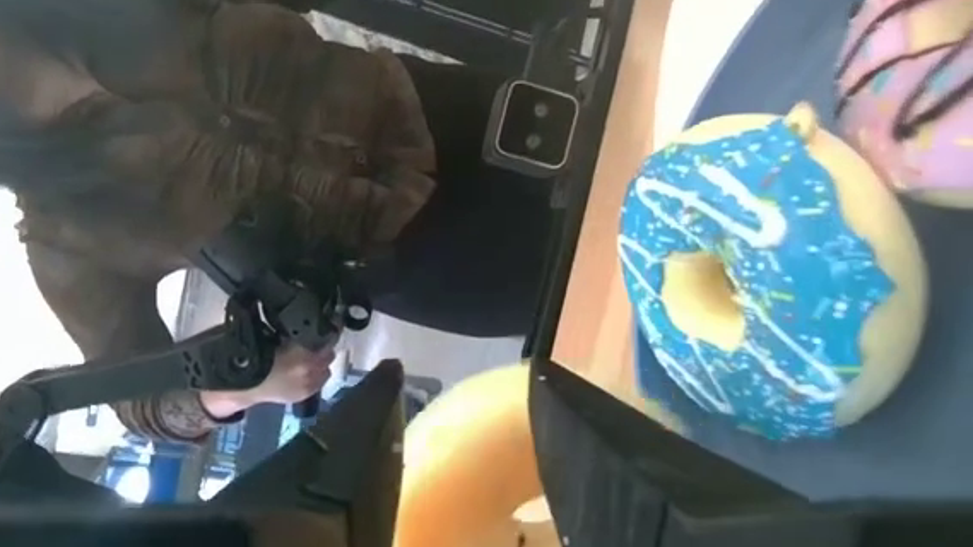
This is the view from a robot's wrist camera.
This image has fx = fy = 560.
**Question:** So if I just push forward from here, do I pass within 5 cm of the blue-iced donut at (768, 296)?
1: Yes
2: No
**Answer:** 2

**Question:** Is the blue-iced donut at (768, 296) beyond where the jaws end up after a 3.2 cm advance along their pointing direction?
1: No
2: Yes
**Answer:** 1

